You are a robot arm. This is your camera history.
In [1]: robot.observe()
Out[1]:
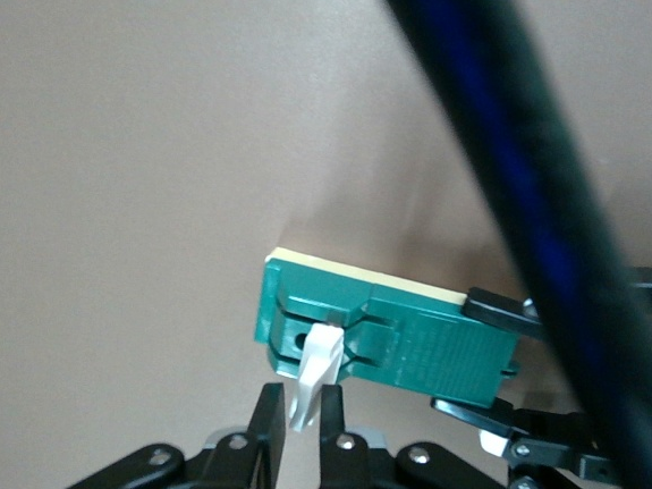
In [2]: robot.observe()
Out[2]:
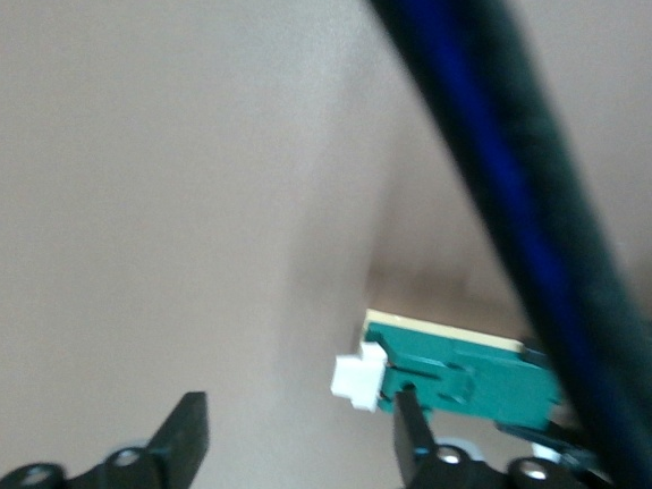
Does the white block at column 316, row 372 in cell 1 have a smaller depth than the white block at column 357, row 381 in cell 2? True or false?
True
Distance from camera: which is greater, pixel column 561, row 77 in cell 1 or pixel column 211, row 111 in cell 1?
pixel column 211, row 111 in cell 1
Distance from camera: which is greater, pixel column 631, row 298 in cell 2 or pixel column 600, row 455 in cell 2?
pixel column 631, row 298 in cell 2
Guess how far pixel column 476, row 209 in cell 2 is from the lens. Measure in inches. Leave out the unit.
10.2
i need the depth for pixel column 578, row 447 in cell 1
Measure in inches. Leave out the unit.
7.0
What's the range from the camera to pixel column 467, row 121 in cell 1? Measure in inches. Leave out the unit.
7.0
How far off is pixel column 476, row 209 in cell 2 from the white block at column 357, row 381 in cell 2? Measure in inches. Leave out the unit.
4.8
